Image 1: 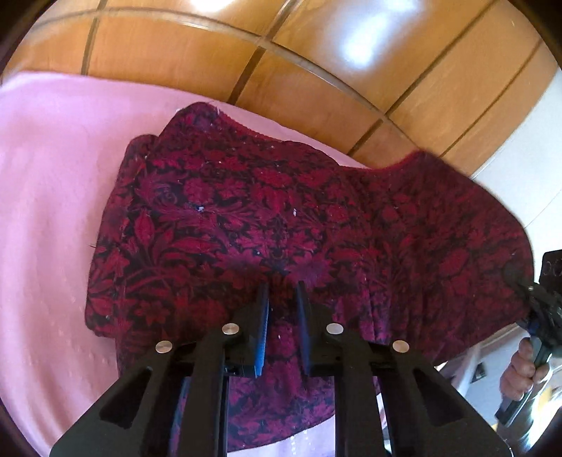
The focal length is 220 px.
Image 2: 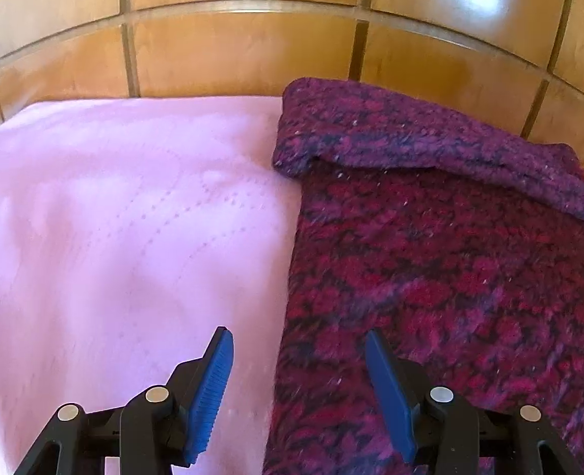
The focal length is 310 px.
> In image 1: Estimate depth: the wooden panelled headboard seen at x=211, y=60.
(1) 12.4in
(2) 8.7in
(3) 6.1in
1
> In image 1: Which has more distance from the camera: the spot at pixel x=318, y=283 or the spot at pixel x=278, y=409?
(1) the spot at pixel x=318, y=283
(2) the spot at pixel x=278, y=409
1
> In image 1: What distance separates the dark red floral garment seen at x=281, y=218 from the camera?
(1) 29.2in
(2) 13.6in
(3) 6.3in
3
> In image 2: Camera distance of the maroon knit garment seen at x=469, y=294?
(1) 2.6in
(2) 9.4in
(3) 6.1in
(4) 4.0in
3
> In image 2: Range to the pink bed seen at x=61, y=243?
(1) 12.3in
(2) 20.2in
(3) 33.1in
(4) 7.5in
4
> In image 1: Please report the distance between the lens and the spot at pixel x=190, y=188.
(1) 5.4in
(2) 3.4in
1
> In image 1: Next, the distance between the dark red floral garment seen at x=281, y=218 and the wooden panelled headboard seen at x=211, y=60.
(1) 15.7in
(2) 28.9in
1
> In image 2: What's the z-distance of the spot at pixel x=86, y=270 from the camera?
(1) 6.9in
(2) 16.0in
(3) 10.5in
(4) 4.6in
1
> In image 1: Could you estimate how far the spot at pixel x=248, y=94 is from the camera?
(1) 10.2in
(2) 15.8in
2
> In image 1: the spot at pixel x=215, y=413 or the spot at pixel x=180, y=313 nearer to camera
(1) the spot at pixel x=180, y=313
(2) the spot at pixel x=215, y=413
2
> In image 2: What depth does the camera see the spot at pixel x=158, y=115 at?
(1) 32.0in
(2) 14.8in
2
